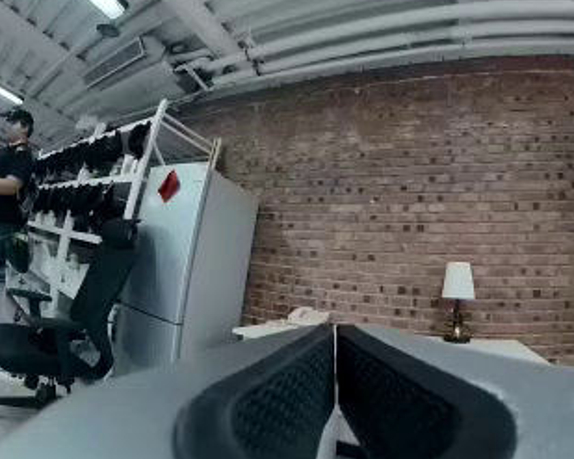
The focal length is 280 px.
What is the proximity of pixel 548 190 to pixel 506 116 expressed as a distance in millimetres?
528

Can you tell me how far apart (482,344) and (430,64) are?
5.896 feet

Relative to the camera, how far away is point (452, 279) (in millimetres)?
1188

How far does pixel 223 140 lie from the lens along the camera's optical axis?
2.330 m

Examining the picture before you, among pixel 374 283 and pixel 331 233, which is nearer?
pixel 374 283

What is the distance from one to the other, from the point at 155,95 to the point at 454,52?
2.813 metres

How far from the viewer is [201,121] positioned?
8.345 feet

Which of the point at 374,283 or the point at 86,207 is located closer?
the point at 374,283

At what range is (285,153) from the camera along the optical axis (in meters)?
1.994

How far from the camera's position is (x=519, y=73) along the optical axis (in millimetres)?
1276

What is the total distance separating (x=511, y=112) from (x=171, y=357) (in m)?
2.333

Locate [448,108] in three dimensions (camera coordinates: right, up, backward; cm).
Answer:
(101.3, 75.5, -148.1)

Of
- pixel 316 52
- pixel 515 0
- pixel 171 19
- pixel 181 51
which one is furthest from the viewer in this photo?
pixel 181 51

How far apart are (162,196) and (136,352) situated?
2.843ft

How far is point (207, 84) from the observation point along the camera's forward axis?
229.7 centimetres

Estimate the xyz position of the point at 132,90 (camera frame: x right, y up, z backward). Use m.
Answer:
(-1.667, 1.404, -2.606)

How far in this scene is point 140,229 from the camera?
1.613 metres

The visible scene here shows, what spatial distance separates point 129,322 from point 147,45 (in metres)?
2.178

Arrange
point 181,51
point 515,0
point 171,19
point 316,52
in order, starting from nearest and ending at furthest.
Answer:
point 515,0
point 316,52
point 171,19
point 181,51

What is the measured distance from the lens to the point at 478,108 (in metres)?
1.385

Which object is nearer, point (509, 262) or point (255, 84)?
point (509, 262)

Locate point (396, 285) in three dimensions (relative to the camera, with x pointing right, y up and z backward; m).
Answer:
(0.589, -0.316, -1.457)

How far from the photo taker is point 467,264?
116.9cm
